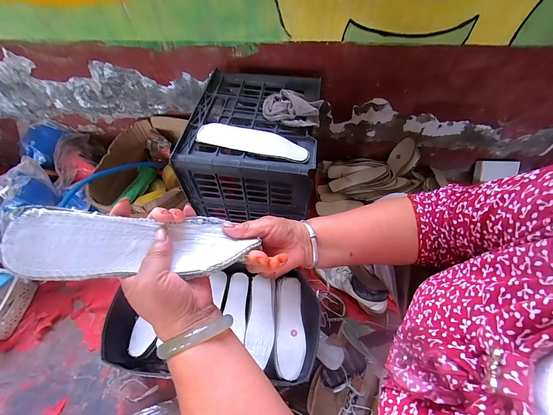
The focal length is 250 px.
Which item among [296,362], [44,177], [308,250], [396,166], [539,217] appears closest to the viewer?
[539,217]

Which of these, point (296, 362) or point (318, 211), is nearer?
point (296, 362)

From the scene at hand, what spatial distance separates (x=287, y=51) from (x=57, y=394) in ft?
3.604

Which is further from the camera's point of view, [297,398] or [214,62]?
[214,62]

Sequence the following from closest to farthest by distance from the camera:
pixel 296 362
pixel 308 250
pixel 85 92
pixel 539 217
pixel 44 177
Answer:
pixel 539 217 < pixel 308 250 < pixel 296 362 < pixel 44 177 < pixel 85 92

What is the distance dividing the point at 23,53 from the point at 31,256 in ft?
2.996

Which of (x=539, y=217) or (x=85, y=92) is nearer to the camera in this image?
(x=539, y=217)

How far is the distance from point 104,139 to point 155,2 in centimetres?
57.5

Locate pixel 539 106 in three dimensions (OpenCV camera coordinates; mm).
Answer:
(866, -332, 815)

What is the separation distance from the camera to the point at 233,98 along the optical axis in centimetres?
58.7

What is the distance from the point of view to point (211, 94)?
1.938 ft

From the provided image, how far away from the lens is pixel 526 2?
585mm

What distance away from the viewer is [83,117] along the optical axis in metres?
0.901

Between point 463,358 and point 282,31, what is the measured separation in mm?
764

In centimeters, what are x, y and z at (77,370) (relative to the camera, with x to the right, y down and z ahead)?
(-54.5, 44.5, 67.7)

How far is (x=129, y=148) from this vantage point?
83.6 cm

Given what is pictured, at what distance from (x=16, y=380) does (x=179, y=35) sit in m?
1.027

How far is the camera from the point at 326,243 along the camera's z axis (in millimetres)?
327

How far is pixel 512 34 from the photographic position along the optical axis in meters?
0.641

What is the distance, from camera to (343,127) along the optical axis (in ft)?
2.976

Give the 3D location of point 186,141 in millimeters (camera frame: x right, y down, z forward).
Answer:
(-184, -135, 506)

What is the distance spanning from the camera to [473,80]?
29.10 inches

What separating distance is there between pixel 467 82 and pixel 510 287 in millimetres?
801
